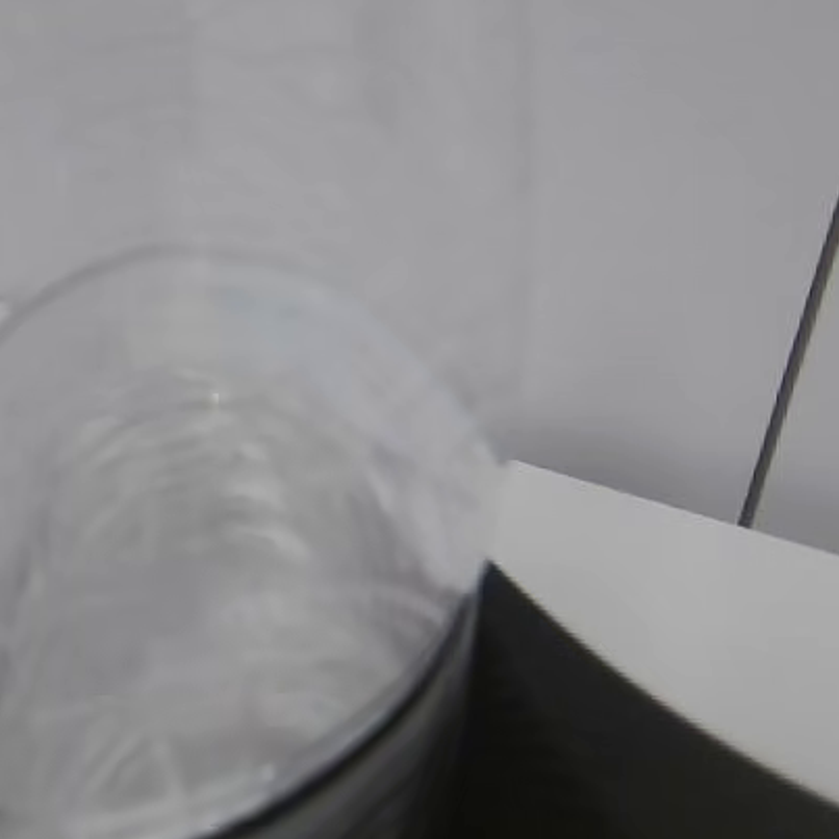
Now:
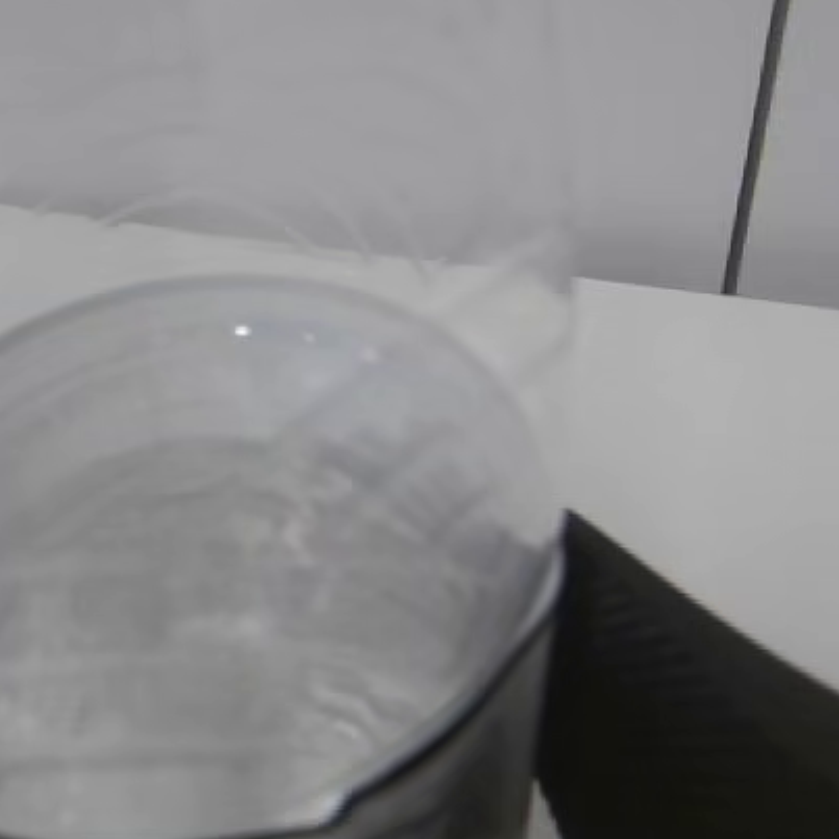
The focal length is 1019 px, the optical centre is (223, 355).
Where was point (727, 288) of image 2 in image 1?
[743, 520]
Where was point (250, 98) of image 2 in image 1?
[327, 285]
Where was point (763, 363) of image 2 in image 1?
[770, 602]
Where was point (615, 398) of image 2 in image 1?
[633, 618]
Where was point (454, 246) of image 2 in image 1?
[497, 440]
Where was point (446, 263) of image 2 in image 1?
[488, 454]
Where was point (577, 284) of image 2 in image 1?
[607, 494]
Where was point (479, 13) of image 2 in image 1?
[544, 248]
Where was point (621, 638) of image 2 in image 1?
on the gripper
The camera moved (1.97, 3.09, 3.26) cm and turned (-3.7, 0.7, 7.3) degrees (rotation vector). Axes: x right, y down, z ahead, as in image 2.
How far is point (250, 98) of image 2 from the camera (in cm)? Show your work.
In image 1: (327, 285)
Lens distortion: small
Without the rotation = (327, 285) rotated by (3.7, -0.7, -7.3) degrees = (301, 207)
Disparity in y = 207 - 98 = 109 px
Pixels from centre = 207 - 355 = -148 px
Depth = (focal length * move down - pixels from centre * move ahead) / disparity = (1019 * 3.09 - (-148) * 3.26) / 109 = (3148.71 - (-482.48)) / 109 = 3631.19 / 109 = 33.3 cm
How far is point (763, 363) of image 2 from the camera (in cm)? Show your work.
In image 1: (770, 602)
Lens distortion: small
Without the rotation = (770, 602) rotated by (3.7, -0.7, -7.3) degrees = (770, 463)
Disparity in y = 463 - 363 = 100 px
Pixels from centre = 463 - 355 = 108 px
Depth = (focal length * move down - pixels from centre * move ahead) / disparity = (1019 * 3.09 - 108 * 3.26) / 100 = (3148.71 - 352.08) / 100 = 2796.63 / 100 = 28.0 cm
